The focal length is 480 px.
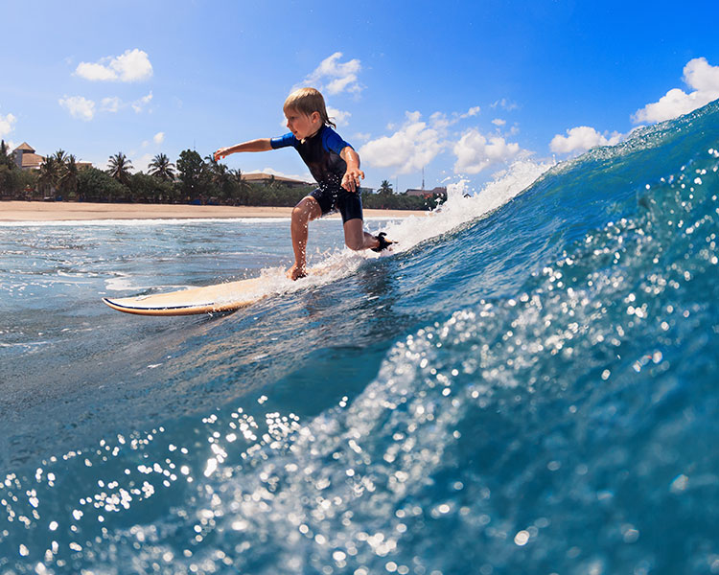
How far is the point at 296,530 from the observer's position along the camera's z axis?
0.88m

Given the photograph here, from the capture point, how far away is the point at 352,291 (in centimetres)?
249

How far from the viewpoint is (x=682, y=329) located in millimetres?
1059

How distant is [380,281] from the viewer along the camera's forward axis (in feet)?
8.57

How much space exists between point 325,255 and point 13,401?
6.77m

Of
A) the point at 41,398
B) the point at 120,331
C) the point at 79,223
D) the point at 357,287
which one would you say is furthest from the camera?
the point at 79,223

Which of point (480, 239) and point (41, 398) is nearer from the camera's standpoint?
point (41, 398)

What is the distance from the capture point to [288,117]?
147 inches

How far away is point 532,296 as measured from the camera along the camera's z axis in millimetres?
1355

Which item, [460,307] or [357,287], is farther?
[357,287]

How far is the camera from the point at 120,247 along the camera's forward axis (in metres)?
10.4

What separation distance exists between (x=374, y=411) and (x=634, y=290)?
729 mm

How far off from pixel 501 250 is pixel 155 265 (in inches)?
247

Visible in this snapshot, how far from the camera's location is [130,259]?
26.9 ft

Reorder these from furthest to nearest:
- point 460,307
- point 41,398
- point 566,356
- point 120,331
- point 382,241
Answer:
point 382,241 → point 120,331 → point 41,398 → point 460,307 → point 566,356

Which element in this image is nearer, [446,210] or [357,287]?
[357,287]

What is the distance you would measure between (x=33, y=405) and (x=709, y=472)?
2.01 m

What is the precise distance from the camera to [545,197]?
2.91 meters

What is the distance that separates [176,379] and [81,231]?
17.5 meters

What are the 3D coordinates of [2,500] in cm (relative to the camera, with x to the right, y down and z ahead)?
(-80, 48, 108)

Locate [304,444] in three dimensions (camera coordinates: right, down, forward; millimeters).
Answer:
(-122, 347, 1068)

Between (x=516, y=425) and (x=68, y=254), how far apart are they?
9463 millimetres

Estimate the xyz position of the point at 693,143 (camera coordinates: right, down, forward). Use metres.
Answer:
(1.37, -0.59, 1.98)
